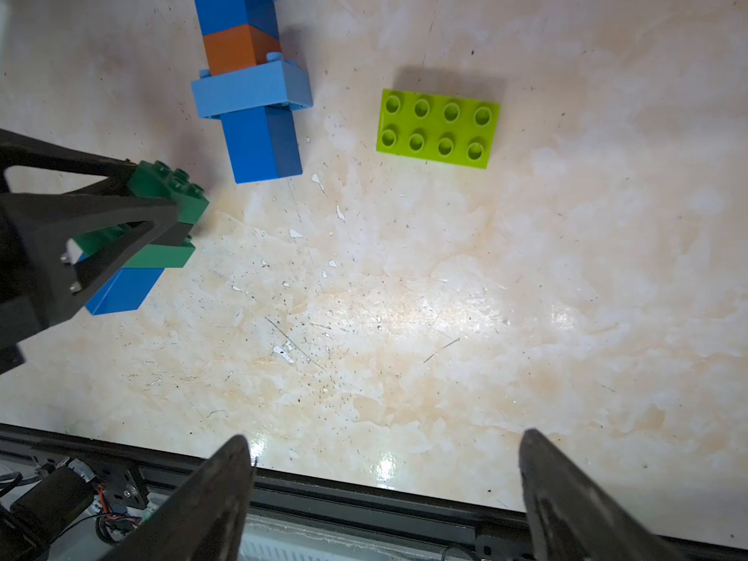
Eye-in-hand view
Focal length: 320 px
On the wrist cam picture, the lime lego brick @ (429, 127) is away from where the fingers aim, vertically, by eight centimetres up.
